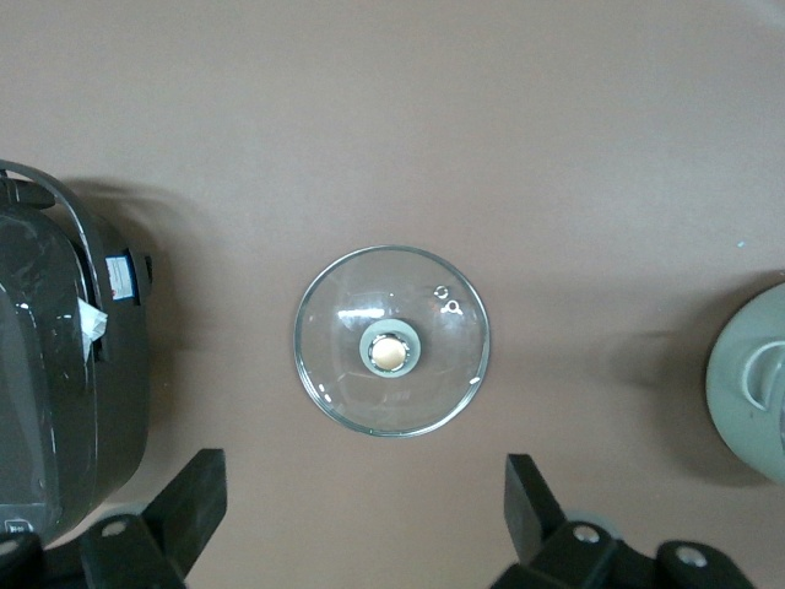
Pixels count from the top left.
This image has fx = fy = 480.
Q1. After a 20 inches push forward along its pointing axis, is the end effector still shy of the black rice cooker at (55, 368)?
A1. Nope.

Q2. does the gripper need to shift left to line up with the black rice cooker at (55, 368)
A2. Yep.

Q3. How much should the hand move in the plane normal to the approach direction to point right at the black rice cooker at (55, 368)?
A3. Left by 11.7 inches, then down by 0.9 inches.

